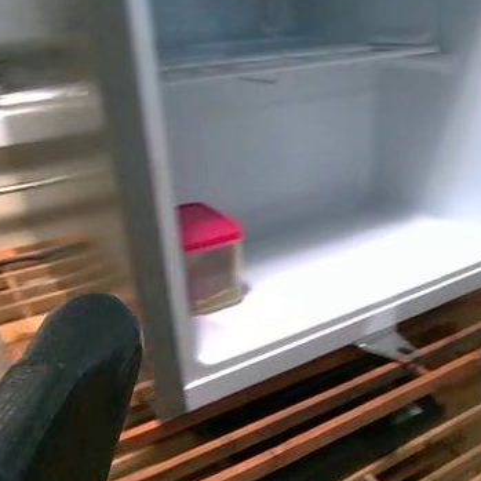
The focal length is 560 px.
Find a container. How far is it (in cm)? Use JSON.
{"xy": [211, 234], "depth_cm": 46.0}
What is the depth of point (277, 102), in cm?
57.6
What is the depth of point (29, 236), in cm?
71.5
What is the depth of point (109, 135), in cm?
31.5
